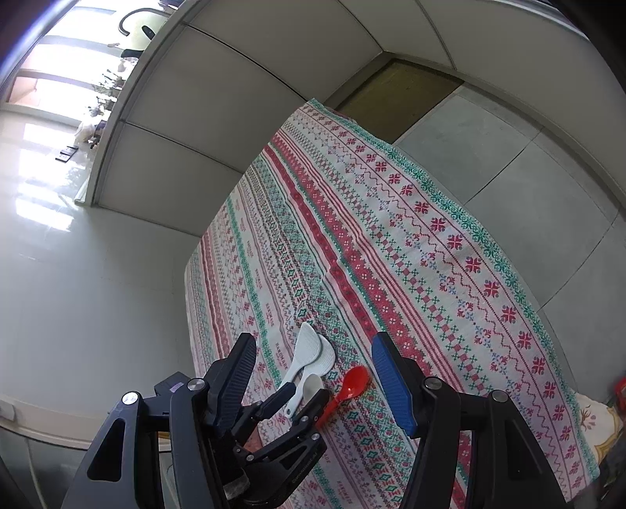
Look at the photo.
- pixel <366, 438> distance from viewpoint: 22.1 cm
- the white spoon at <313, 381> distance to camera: 27.9 cm
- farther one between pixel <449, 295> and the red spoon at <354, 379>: the red spoon at <354, 379>
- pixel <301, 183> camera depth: 37.5 cm
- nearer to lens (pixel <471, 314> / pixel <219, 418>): pixel <219, 418>
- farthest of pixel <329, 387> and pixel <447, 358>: pixel <329, 387>
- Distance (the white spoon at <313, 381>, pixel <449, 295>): 18.8 cm
